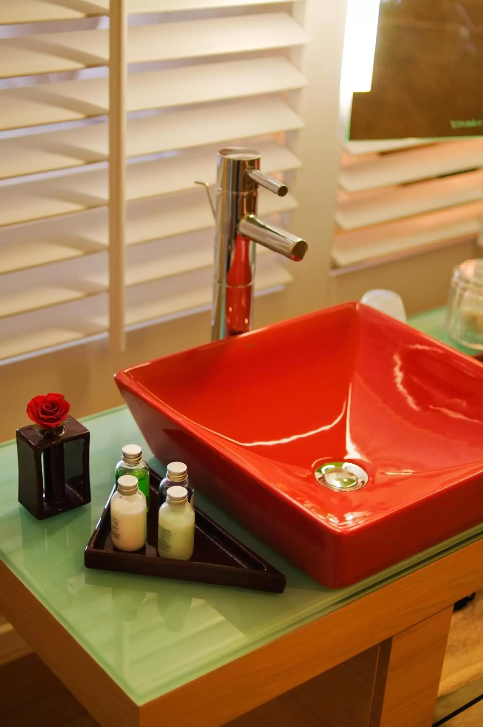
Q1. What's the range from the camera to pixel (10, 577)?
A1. 1.40 meters

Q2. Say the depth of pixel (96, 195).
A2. 1.64 meters

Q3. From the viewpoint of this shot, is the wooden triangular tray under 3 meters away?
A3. yes

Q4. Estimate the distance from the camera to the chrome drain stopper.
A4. 1.53 meters

